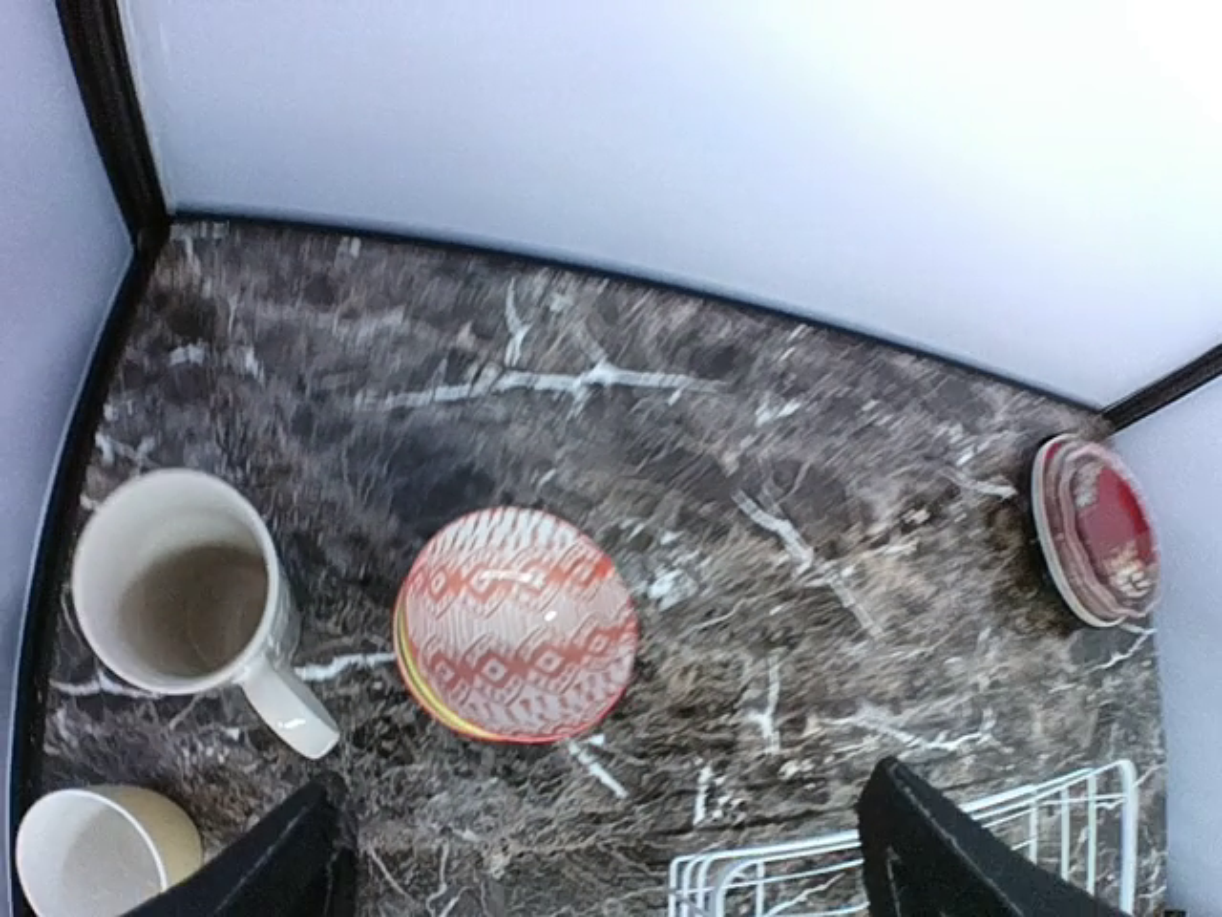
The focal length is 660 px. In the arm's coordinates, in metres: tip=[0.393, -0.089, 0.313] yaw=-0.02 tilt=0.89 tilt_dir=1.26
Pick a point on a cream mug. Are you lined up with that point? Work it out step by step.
Cream mug: pixel (180, 587)
Going straight down, the gripper lands at: (436, 753)
Offset right in the picture ≈ -0.157 m
Offset up in the picture ≈ 0.078 m
Picture right, in the arm's axes = (cos(yaw), sin(yaw)) = (cos(-0.02), sin(-0.02)) = (1.000, -0.020)
Picture up, in the arm's axes = (-sin(yaw), cos(yaw)) = (0.020, 1.000)
Move = offset right × picture right + offset up × picture up = -0.157 × (1.000, -0.020) + 0.078 × (0.020, 1.000) = (-0.155, 0.081) m
Goal = tip + move = (0.393, -0.089) + (-0.155, 0.081) = (0.238, -0.008) m
Distance to move = √((-0.155)² + 0.081²) = 0.175 m
Lined up (within 0.02 m)? 0.175 ≥ 0.02, so no
